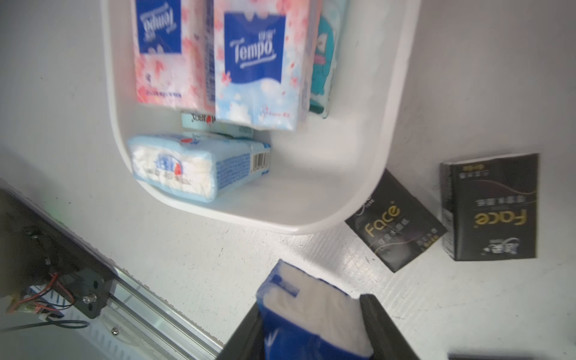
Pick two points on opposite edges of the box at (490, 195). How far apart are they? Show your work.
Physical size ≈ 6.1 cm
Edges: (489, 157), (493, 260)
Size in the image = √((493 − 489)² + (260 − 157)²) = 103 px
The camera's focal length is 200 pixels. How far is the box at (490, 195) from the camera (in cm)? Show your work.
Distance = focal length × physical size ÷ size in the image = 200 × 6.1 ÷ 103 = 11.8 cm
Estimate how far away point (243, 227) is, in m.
0.19
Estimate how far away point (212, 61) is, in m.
0.11
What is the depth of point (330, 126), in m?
0.15
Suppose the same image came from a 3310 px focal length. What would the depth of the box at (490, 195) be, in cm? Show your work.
Distance = focal length × physical size ÷ size in the image = 3310 × 6.1 ÷ 103 = 196.0 cm
